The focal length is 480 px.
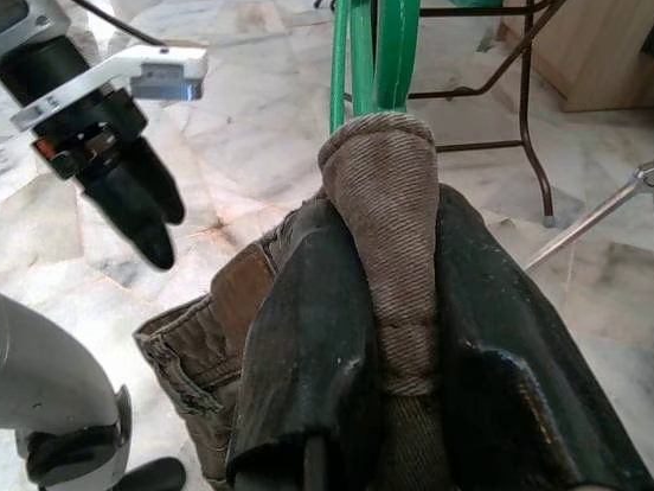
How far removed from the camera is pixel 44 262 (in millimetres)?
1009

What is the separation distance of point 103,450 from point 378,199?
1.547 feet

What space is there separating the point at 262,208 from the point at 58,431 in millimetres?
763

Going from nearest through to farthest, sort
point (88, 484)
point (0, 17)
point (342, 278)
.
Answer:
point (342, 278)
point (0, 17)
point (88, 484)

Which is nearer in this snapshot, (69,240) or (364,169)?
(364,169)

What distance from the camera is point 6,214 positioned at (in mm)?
1095

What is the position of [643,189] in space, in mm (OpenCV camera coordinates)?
(582, -103, 865)

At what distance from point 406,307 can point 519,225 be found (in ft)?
3.803

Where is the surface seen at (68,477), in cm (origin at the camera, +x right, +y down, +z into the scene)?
(-23.9, 21.4, 44.5)

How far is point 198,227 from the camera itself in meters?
1.085

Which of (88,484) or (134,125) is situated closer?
(134,125)

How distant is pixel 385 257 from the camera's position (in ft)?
0.214

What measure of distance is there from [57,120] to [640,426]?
101.0 centimetres

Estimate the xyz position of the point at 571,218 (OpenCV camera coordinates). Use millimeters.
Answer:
(601, -65, 1160)

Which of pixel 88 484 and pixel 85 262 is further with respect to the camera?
pixel 85 262

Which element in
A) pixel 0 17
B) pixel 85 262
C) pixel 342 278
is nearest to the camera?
pixel 342 278

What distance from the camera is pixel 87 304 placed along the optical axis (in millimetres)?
946

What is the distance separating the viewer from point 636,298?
101.9 centimetres

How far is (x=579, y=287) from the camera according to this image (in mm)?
1030

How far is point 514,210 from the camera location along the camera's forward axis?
3.827 ft

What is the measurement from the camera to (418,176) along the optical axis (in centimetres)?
6.9

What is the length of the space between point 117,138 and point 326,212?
0.817ft
